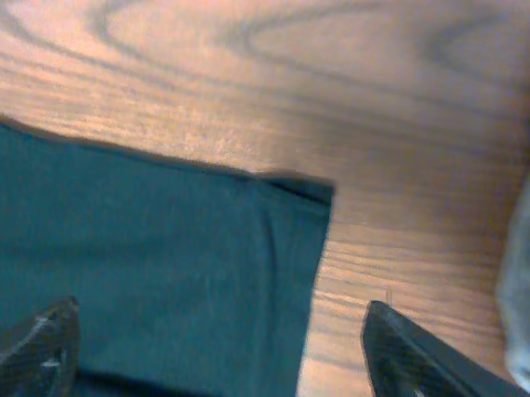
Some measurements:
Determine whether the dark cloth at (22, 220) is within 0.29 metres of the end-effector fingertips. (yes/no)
Yes
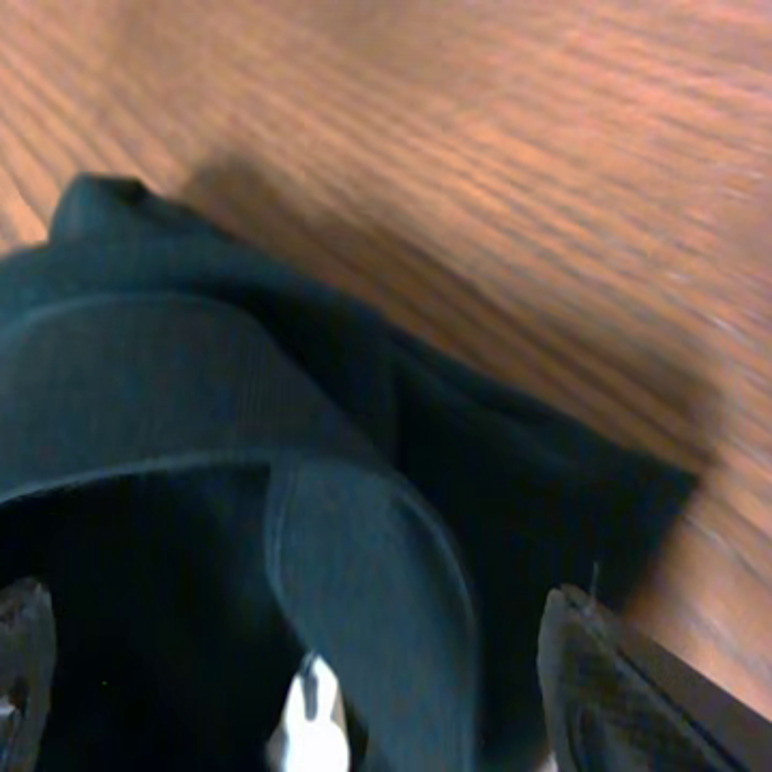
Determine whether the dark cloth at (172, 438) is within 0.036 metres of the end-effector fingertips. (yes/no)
No
